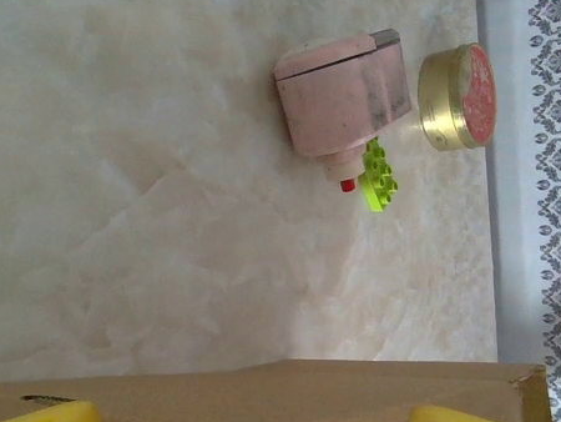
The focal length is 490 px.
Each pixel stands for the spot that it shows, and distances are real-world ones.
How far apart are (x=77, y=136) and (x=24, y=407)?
0.398 feet

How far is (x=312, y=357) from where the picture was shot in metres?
0.340

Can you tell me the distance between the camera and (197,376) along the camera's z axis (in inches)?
9.41

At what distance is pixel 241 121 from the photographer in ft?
0.975

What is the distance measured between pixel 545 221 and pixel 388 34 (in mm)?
449

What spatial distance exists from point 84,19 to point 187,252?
0.122m

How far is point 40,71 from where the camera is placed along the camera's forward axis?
0.205 metres

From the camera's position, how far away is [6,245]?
0.190 meters

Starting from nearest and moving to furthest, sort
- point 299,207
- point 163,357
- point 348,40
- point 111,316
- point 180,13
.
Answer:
point 111,316 < point 163,357 < point 180,13 < point 348,40 < point 299,207

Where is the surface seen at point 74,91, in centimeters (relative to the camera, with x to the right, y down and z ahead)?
(-9.2, -5.3, 21.6)

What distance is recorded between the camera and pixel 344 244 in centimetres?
37.7

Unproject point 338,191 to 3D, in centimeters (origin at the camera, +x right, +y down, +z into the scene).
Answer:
(4.3, -1.4, 37.3)

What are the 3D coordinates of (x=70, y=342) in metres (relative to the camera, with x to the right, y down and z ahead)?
(-0.093, 0.058, 0.208)

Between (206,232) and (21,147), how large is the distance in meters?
0.106

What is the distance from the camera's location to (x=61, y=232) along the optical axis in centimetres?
20.8

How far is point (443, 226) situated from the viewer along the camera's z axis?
0.516 meters

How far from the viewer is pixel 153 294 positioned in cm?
24.3

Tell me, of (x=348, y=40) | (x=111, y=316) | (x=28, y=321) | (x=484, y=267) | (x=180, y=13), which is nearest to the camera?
(x=28, y=321)

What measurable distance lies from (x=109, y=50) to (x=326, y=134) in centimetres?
13.1

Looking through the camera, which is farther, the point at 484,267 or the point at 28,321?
the point at 484,267

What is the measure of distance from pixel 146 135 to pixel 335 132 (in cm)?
11.2

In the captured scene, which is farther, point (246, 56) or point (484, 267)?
point (484, 267)

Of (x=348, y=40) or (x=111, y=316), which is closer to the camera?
(x=111, y=316)
